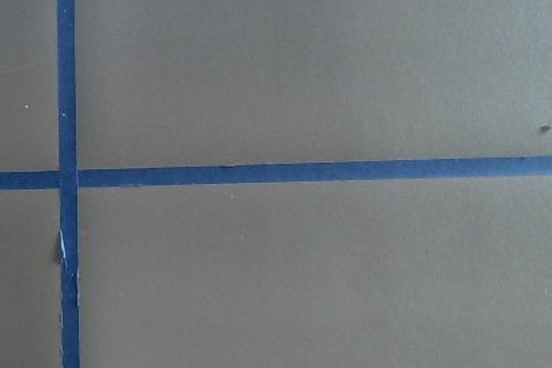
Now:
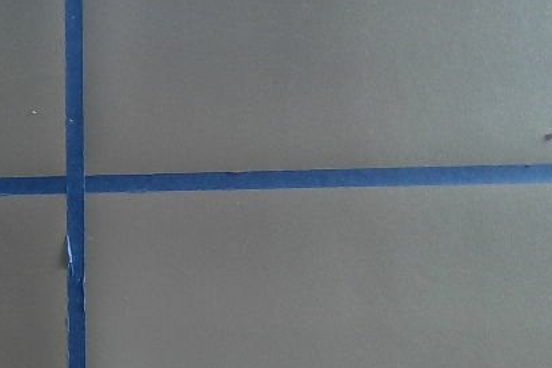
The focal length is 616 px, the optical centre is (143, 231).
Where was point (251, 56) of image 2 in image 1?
[244, 49]
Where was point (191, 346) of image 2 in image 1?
[185, 341]
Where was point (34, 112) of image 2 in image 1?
[26, 107]
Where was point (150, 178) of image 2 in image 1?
[143, 172]
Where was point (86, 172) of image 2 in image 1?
[79, 167]
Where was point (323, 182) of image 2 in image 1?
[317, 175]
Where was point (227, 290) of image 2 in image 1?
[221, 284]
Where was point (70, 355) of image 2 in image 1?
[63, 351]
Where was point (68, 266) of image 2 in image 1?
[62, 261]
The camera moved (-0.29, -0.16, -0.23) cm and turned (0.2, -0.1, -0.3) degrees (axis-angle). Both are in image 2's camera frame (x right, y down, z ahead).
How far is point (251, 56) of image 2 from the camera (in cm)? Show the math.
Match in image 1: (244, 49)
Lens distortion: small
Corrected for the turn = (244, 49) rotated by (-0.2, 0.1, 0.3) degrees = (246, 52)
Shift in x = 246 - 251 = -5 px, too small to triangulate
Depth by eye ≈ 34.5 cm
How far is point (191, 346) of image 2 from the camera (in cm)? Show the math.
Match in image 1: (185, 341)
Lens distortion: small
Corrected for the turn = (185, 341) rotated by (-0.2, 0.1, 0.3) degrees = (186, 343)
Shift in x = 186 - 191 = -5 px, too small to triangulate
Depth by eye ≈ 34.2 cm
